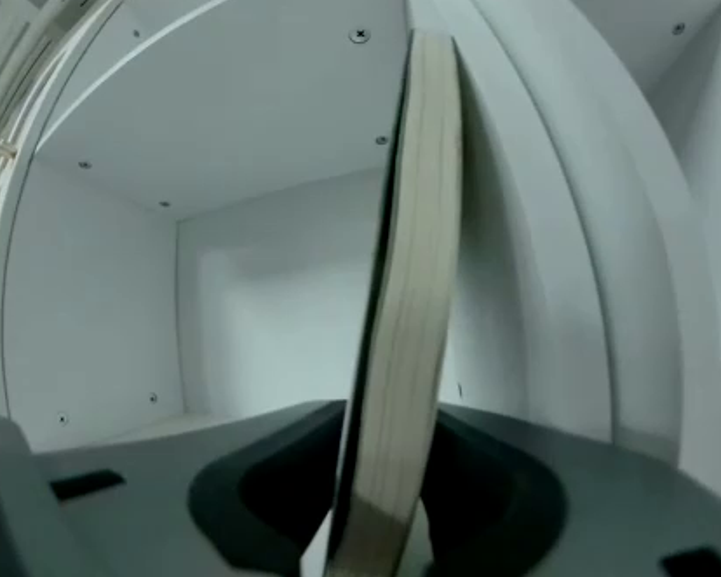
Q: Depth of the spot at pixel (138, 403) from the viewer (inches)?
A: Roughly 10.6 inches
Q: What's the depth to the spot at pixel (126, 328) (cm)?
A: Roughly 27.1 centimeters
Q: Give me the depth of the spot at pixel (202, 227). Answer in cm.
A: Roughly 35.8 centimeters
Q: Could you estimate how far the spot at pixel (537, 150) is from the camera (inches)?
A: Roughly 2.2 inches
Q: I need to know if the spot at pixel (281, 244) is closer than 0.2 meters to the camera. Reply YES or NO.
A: NO
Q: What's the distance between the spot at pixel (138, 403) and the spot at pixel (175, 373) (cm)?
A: Roughly 7.3 centimeters
